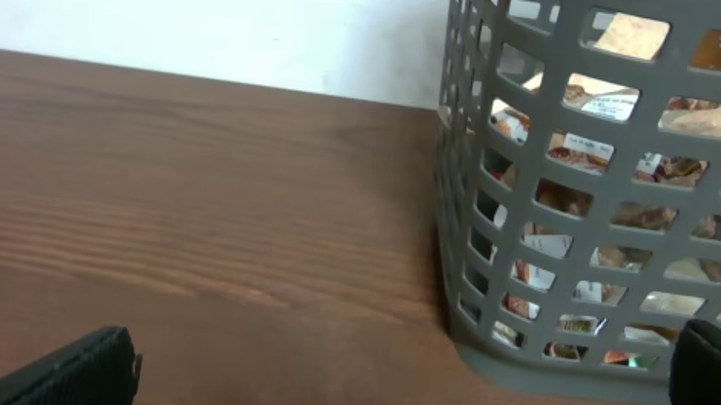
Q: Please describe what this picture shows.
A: A grey perforated plastic basket filled with assorted items stands on a dark brown wood-grain surface in front of a white background, with black gripper fingers visible at the lower edges.
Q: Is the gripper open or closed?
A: The gripper is open.
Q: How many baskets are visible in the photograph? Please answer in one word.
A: One
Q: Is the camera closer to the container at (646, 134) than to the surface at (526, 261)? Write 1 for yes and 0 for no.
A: 1
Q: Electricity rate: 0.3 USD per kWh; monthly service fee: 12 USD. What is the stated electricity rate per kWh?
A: 0.3 USD per kWh
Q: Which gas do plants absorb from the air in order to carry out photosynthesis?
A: Plants absorb carbon dioxide for photosynthesis.
